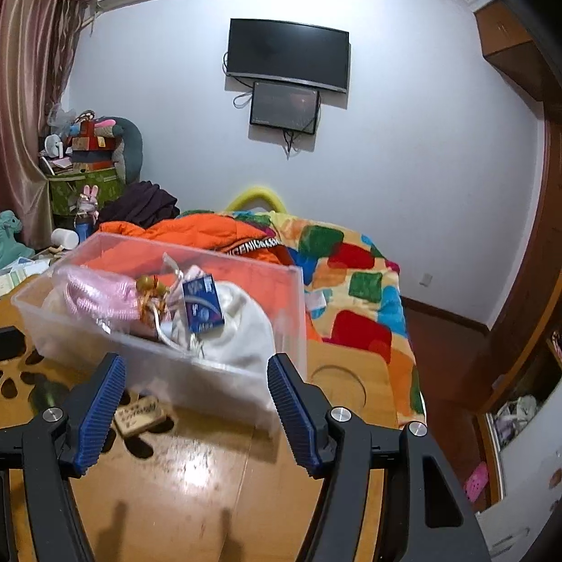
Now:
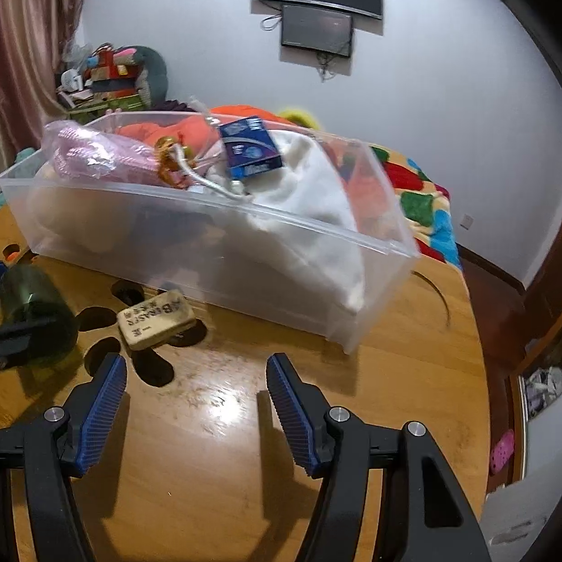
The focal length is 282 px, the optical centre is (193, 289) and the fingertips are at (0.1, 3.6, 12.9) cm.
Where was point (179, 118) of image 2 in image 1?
[152, 248]
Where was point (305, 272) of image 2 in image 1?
[236, 391]
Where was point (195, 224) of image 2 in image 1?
[164, 360]
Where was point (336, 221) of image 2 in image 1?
[258, 359]
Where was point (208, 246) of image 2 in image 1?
[173, 370]
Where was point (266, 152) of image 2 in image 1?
[213, 315]
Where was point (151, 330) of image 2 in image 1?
[137, 424]
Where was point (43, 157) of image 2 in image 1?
[50, 284]
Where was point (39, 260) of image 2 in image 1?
[45, 361]
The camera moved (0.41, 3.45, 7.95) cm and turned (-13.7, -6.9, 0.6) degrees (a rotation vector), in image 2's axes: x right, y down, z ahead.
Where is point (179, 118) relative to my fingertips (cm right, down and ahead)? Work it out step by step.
Same point in image 1: (152, 248)
Lens distortion: too large to triangulate
Depth: about 23.1 cm
Right of the camera: about -1.3 cm
Down from the camera: about -16.2 cm
Offset = (right, down, depth) - fingertips = (-1.3, -16.2, 23.1) - (0.1, 3.6, 12.9) = (-1.4, -19.8, 10.2) cm
Between the fingers? no
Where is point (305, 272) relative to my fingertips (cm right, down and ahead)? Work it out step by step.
Same point in image 1: (236, 391)
Lens distortion: too large to triangulate
Depth: about 12.0 cm
Right of the camera: about 5.0 cm
Down from the camera: about -0.8 cm
Offset = (right, down, depth) - fingertips = (5.0, -0.8, 12.0) - (0.1, 3.6, 12.9) = (4.9, -4.4, -0.9) cm
Between the fingers? no
